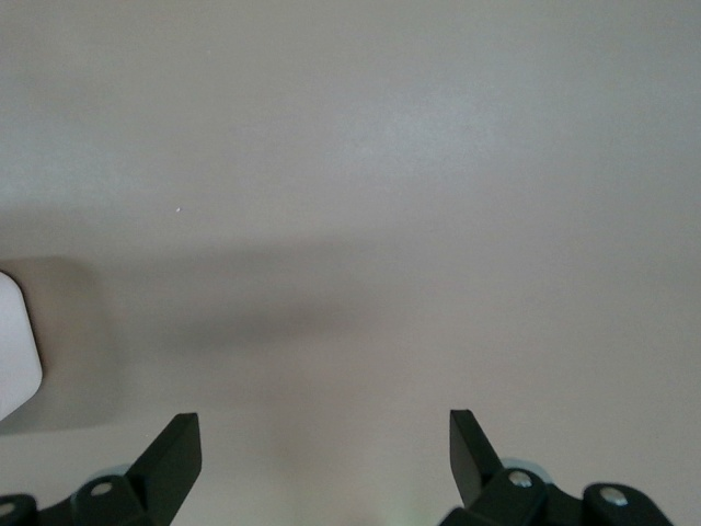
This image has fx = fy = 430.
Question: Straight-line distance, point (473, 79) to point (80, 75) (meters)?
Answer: 0.50 meters

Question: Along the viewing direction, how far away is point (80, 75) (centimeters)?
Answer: 53 centimeters

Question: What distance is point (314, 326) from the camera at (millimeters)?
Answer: 589 millimeters

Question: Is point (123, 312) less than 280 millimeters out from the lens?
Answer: no

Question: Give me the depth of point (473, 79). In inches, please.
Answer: 21 inches

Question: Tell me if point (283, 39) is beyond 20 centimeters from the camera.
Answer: yes

